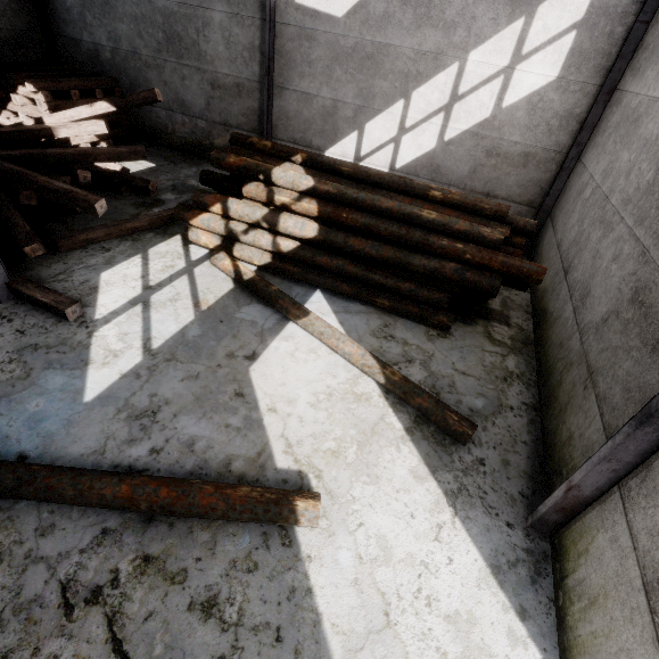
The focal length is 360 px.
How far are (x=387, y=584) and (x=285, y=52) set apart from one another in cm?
1141

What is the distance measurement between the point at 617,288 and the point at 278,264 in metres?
5.27

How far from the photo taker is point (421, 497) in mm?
4082

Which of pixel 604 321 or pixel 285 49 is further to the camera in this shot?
pixel 285 49

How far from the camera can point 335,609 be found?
10.5 ft

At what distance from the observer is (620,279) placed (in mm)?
4364

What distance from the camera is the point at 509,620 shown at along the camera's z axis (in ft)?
10.8

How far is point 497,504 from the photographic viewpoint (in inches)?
163

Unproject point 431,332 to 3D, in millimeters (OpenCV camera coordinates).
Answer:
(1845, 63, 6479)

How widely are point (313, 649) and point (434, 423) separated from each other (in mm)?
2806

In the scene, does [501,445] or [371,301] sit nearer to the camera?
[501,445]

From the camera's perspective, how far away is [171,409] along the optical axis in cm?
456

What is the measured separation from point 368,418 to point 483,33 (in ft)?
28.1

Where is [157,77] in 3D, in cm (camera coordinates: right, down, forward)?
(-520, -763, 1116)

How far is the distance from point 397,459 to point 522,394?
2.52 meters

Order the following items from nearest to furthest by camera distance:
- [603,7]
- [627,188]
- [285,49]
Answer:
[627,188]
[603,7]
[285,49]

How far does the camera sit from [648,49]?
6241 mm

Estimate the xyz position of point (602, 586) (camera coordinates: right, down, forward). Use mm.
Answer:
(2230, 2097, 2917)

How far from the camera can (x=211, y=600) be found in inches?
124

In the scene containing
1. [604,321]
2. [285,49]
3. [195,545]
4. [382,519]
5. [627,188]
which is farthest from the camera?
[285,49]

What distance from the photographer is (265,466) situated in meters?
4.14

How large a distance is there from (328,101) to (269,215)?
505 cm

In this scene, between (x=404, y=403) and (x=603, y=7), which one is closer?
(x=404, y=403)
